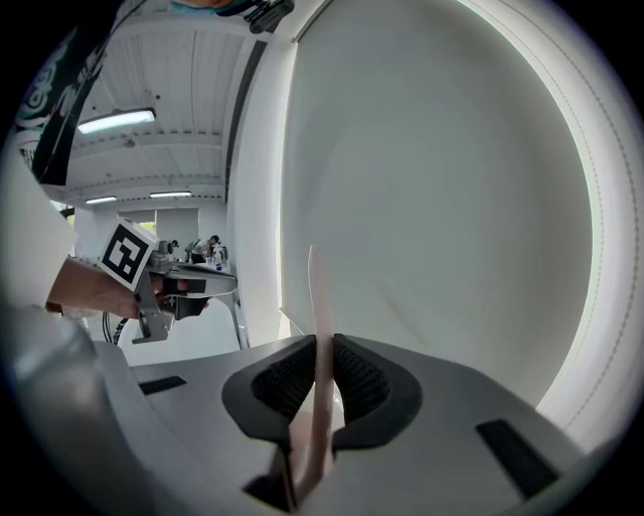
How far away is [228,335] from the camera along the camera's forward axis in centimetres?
69.0

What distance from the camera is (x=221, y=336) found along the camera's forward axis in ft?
2.229

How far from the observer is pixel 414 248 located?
0.193 metres

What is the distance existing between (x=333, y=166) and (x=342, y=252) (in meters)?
0.200

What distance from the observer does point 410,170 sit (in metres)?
0.183

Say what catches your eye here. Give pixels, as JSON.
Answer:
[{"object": "handle", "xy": [320, 302]}]

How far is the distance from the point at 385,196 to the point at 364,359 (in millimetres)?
228

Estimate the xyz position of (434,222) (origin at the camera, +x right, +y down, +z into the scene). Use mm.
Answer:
(141, -47, 167)

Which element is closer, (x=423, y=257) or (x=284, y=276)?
(x=423, y=257)

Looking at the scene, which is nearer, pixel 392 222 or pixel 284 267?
pixel 392 222

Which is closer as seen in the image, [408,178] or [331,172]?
[408,178]

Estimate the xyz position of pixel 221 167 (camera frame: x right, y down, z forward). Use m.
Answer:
(-2.314, -2.082, 2.783)

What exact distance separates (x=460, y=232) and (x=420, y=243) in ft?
0.176

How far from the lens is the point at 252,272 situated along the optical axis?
619mm

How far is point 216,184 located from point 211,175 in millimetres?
285

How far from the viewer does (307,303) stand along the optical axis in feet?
1.506

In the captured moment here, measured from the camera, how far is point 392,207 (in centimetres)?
21.4

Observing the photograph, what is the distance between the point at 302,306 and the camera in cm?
48.9
